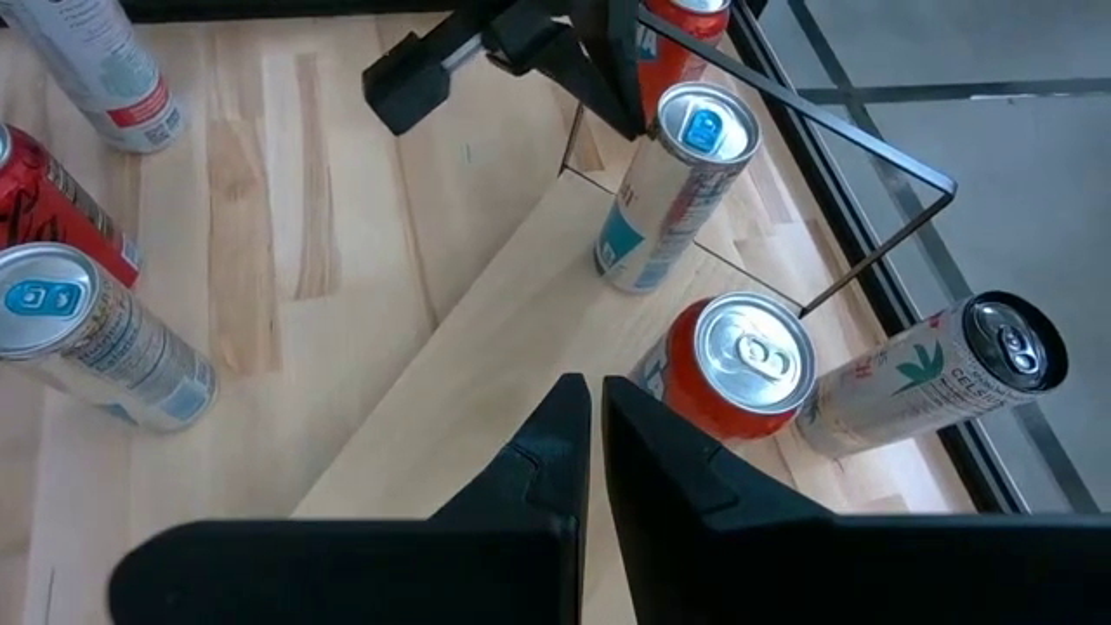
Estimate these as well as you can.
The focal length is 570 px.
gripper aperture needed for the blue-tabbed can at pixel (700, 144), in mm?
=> ~49 mm.
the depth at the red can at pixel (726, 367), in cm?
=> ~23.2 cm.
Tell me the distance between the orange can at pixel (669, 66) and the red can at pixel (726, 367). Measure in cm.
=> ~29.3 cm.
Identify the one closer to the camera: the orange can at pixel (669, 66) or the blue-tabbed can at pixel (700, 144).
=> The blue-tabbed can.
